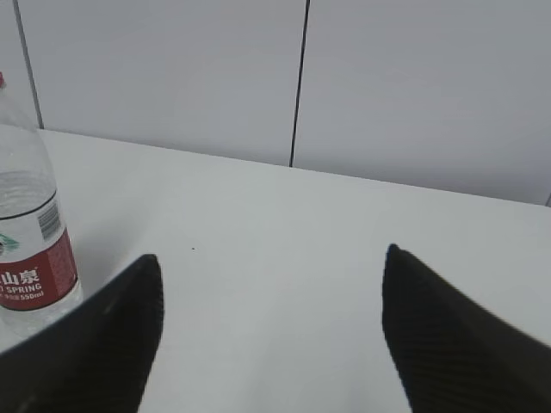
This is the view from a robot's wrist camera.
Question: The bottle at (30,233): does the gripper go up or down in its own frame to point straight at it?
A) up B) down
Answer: B)

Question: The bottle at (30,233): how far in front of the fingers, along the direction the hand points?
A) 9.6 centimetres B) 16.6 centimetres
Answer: B)

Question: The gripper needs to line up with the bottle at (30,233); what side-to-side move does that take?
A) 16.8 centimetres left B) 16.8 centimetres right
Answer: A)

